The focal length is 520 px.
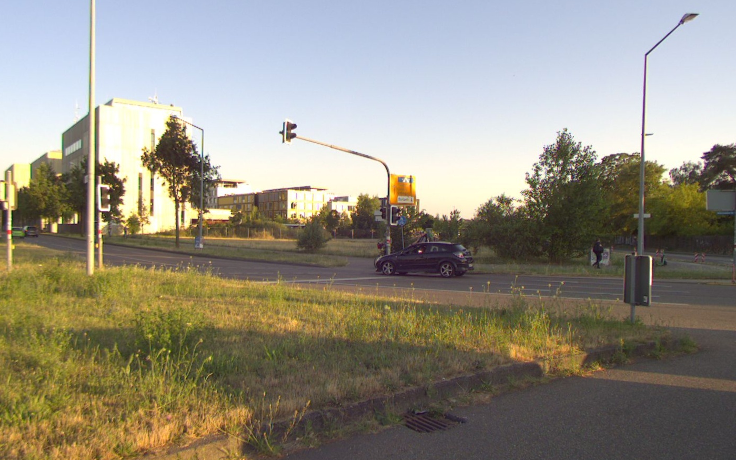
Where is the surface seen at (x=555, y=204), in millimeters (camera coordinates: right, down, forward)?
(10881, -1431, 31558)

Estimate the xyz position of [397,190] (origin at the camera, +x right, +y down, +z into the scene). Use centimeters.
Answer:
(145, -190, 2651)

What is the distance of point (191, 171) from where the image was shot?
149ft

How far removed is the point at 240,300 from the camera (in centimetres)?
954

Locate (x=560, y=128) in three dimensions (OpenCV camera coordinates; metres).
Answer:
(11.32, -5.77, 32.15)

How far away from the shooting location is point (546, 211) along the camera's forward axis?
3231 centimetres

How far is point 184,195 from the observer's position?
41.6 metres

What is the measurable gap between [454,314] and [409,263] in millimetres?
13642

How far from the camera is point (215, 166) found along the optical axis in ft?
142

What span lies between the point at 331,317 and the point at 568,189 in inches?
1098

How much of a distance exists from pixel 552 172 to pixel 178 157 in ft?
96.6

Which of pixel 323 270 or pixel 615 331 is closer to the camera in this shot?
pixel 615 331

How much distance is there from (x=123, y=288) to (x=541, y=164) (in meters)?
28.0

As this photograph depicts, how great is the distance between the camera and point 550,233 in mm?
31773

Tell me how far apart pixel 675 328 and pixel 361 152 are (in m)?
17.9

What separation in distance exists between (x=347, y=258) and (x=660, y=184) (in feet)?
205

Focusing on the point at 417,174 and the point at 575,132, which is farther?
the point at 575,132

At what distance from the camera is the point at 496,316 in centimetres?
847

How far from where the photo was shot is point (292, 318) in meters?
7.73

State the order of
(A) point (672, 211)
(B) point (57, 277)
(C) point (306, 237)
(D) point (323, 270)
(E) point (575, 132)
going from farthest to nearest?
1. (A) point (672, 211)
2. (C) point (306, 237)
3. (E) point (575, 132)
4. (D) point (323, 270)
5. (B) point (57, 277)

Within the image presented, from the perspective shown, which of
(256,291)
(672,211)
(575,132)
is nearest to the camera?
(256,291)

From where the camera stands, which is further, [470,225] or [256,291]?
[470,225]

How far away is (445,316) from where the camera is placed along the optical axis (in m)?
8.39
